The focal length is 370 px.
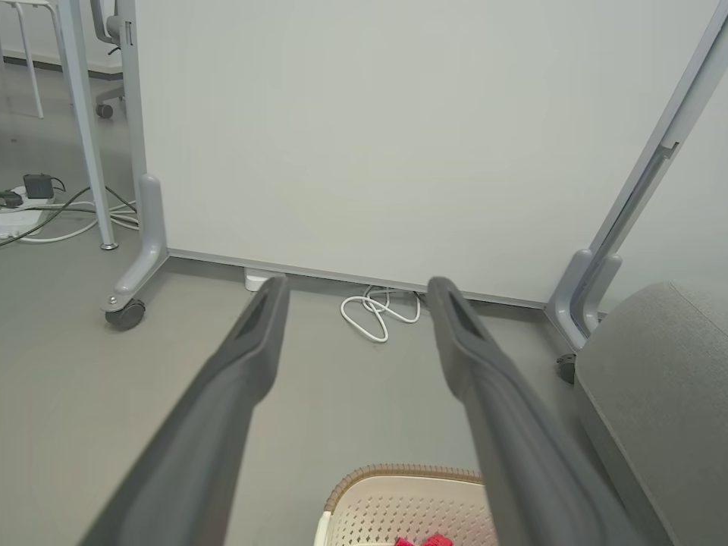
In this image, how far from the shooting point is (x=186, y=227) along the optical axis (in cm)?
80.5

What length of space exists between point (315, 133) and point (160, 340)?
1.616ft

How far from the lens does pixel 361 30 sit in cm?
59.6

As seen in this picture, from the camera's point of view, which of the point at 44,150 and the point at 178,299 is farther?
the point at 44,150

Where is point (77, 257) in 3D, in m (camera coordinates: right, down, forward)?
(-0.675, -0.037, 0.867)

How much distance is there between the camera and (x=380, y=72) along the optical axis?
2.073 ft

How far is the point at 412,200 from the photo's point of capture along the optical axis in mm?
766

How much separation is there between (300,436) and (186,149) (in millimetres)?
567

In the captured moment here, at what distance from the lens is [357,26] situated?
59.4 cm

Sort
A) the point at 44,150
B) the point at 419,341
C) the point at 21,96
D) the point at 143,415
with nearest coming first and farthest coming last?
the point at 143,415 → the point at 419,341 → the point at 44,150 → the point at 21,96

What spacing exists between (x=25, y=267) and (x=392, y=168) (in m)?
0.835

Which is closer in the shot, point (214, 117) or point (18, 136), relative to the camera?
point (214, 117)

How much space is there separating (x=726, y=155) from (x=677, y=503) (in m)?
0.681

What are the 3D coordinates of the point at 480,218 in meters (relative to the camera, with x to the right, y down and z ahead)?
(0.250, -0.117, 0.788)

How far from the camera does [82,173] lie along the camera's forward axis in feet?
4.207

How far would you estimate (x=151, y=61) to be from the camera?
0.624 m

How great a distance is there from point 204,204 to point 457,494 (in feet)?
2.259

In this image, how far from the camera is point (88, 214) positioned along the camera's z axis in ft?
3.374

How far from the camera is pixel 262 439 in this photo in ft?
1.920

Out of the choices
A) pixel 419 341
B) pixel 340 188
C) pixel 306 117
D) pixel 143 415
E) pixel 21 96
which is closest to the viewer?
pixel 143 415

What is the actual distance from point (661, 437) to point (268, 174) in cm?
76.0

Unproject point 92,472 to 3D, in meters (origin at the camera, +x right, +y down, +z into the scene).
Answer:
(-0.369, 0.272, 0.503)

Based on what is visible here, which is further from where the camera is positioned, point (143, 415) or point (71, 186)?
point (71, 186)
